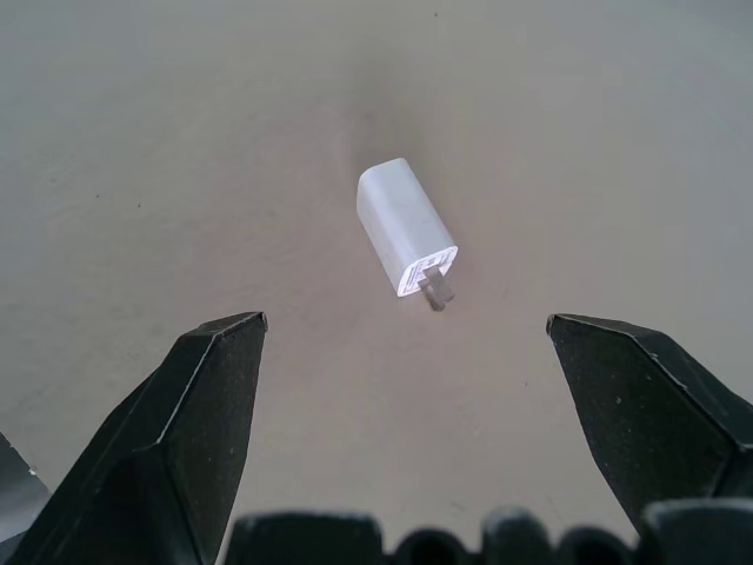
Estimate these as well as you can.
### gripper aperture needed for the charger at (407, 230)?
Roughly 34 mm.

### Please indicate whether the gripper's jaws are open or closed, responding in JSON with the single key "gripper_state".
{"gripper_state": "open"}

### What's your best estimate of how long the charger at (407, 230) is?
Roughly 69 mm.

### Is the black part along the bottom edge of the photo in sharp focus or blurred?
The black part along the bottom edge appears blurred.

### Give the depth of the charger at (407, 230) relative to the camera.
Roughly 196 mm.

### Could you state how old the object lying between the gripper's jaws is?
The age of that object cannot be determined from the photo.

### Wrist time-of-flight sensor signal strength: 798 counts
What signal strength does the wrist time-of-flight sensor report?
The wrist time-of-flight sensor reports a signal strength of 798 counts.

